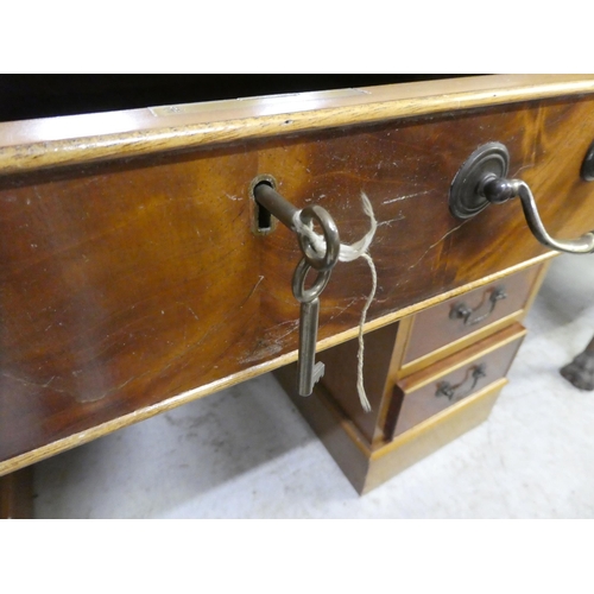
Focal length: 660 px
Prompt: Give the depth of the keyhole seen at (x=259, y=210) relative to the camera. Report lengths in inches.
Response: 10.5

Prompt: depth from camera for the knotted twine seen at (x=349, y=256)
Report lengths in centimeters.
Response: 24.9

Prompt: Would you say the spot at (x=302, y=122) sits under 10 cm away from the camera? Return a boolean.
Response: false

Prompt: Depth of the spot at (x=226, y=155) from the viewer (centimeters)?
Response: 24.6

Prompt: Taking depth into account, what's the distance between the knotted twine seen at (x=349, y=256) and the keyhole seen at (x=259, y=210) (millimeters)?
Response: 43

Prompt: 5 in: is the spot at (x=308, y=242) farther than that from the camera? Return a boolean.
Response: true

